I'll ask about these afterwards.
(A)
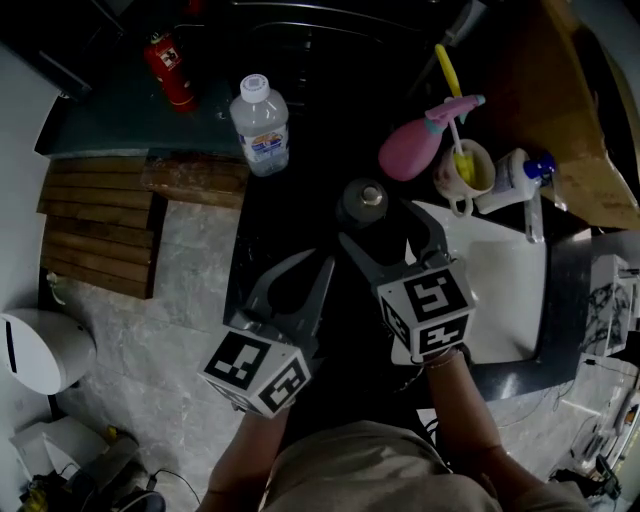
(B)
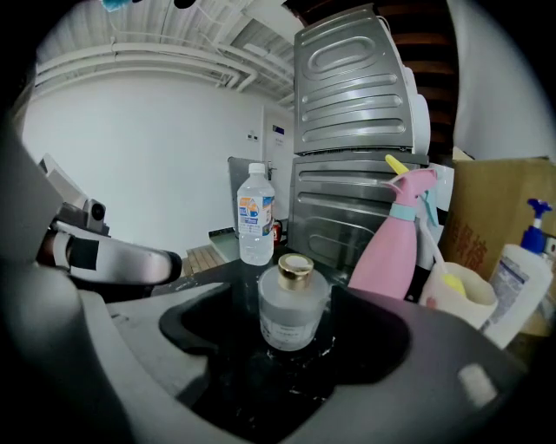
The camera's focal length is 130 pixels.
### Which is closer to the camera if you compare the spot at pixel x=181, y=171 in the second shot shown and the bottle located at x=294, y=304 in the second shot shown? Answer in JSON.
{"estimate": "bottle located at x=294, y=304 in the second shot shown"}

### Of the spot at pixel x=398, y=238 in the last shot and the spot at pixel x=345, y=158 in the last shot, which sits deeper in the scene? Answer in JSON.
{"estimate": "spot at pixel x=345, y=158 in the last shot"}

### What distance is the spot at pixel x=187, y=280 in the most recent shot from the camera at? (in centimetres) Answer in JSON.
{"estimate_cm": 20.1}

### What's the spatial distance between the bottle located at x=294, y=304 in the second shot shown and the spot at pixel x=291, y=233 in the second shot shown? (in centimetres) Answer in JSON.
{"estimate_cm": 59.8}

